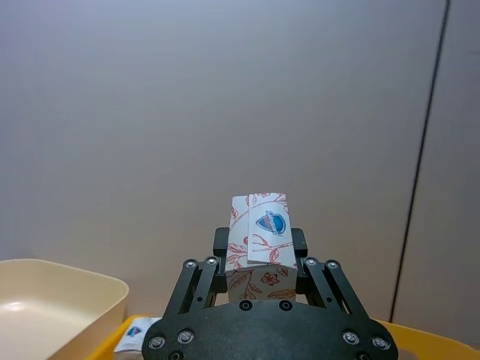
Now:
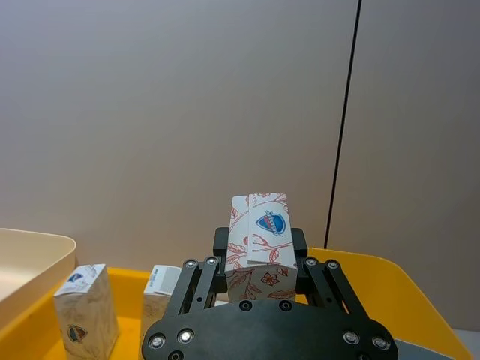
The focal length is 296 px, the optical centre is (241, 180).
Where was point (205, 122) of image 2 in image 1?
[270, 179]
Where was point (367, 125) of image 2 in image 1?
[442, 193]
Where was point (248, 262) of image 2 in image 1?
moved
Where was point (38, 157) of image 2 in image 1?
[105, 200]
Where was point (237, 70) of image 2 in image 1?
[306, 131]
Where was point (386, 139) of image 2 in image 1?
[464, 209]
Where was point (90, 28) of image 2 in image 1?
[169, 86]
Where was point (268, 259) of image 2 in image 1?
moved
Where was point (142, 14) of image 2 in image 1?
[218, 75]
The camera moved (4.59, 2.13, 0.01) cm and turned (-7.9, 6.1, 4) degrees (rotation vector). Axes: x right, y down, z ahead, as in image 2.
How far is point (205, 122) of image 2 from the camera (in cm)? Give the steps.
In image 1: (270, 179)
Lens distortion: small
Without the rotation = (270, 179) rotated by (7.9, -6.1, -4) degrees = (237, 137)
Disparity in x = 237 - 205 = 32 px
Pixels from centre = 237 - 241 = -4 px
Depth = (focal length * move right - pixels from centre * move ahead) / disparity = (296 * 4.59 - (-4) * 0.01) / 32 = (1358.64 - (-0.04)) / 32 = 1358.68 / 32 = 42.5 cm
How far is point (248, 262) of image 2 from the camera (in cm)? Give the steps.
In image 1: it moved, so can't triangulate
Depth: about 14.6 cm
